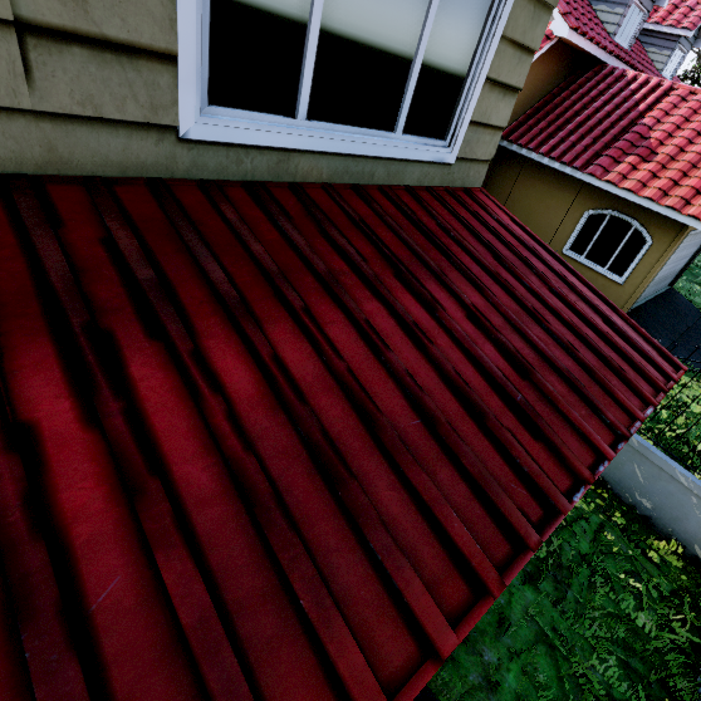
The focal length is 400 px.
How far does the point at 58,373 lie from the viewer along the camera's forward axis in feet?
3.72

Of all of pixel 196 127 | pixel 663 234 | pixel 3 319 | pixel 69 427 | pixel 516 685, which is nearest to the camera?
pixel 69 427

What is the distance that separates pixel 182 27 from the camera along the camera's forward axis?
1.56 meters

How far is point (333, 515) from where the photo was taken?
1150 millimetres

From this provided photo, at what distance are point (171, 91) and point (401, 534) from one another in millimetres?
1890

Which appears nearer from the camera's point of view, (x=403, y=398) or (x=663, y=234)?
(x=403, y=398)

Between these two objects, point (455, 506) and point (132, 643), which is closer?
point (132, 643)

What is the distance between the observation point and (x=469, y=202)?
10.1 feet

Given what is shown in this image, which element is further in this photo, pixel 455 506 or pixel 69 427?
pixel 455 506

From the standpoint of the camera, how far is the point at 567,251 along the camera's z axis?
40.0ft

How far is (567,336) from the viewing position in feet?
7.59

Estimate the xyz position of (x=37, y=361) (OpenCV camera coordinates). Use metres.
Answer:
(-0.85, 0.03, 1.14)

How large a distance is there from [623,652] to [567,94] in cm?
1452

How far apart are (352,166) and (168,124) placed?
3.50 ft

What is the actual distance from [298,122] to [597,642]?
19.8 ft

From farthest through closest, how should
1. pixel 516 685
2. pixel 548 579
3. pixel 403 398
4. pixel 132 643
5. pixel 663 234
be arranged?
pixel 663 234 > pixel 548 579 > pixel 516 685 > pixel 403 398 > pixel 132 643

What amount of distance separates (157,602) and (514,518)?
1062mm

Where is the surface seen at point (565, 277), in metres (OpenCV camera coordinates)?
(1.55, -0.53, 2.81)

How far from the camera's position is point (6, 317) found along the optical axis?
1.18 metres

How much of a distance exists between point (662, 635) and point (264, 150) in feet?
22.4

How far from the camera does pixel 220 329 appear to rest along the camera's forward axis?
1.43m

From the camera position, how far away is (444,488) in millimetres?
1340

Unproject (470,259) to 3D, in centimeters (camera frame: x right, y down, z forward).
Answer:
(75, -57, 247)
